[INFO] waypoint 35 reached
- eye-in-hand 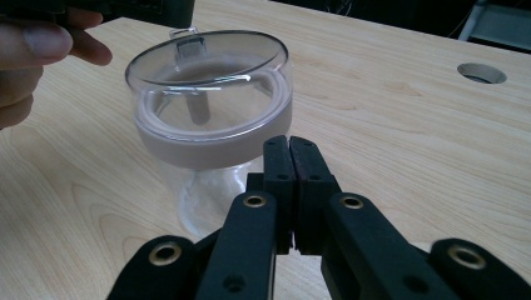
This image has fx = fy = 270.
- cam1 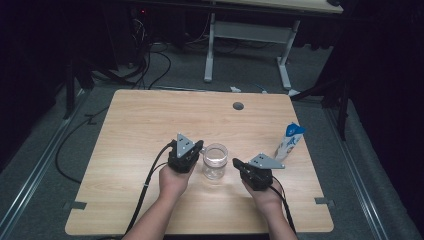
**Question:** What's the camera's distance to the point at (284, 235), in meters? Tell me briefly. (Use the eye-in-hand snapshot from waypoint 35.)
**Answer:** The point at (284, 235) is at a depth of 0.079 m.

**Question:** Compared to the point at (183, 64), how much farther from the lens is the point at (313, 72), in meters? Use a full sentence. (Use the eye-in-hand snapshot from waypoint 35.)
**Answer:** The difference in camera distance, the point at (313, 72) minus the point at (183, 64), is 0.176 m.

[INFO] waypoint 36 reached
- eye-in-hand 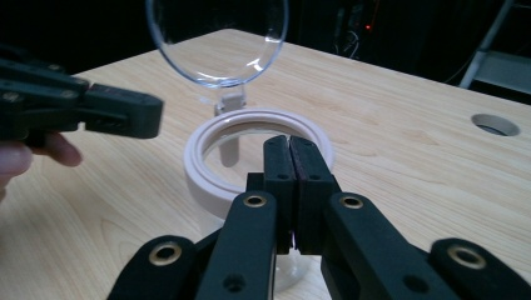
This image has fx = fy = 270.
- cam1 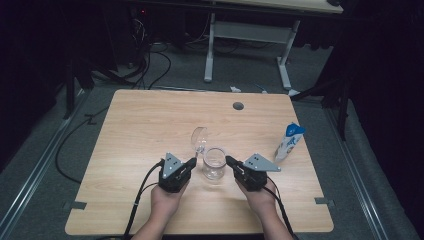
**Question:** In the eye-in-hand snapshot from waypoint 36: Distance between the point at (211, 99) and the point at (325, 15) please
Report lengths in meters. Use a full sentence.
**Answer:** Measured point to point, the point at (211, 99) and the point at (325, 15) are 1.258 m apart.

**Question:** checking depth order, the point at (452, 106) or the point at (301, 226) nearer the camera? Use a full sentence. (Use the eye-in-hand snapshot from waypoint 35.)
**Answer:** Comparing how far the point at (452, 106) and the point at (301, 226) are from the camera, the nearer is the point at (301, 226).

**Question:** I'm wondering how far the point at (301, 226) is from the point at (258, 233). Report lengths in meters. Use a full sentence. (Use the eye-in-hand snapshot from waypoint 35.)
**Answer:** Measured in 3D, the distance from the point at (258, 233) to the point at (301, 226) is 0.023 m.

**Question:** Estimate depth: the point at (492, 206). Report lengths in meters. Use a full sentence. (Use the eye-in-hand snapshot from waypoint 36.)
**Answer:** The estimated depth of the point at (492, 206) from the camera is 0.231 m.

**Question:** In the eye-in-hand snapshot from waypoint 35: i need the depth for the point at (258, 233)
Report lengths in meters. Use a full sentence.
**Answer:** The image puts the point at (258, 233) at a depth of 0.060 m.

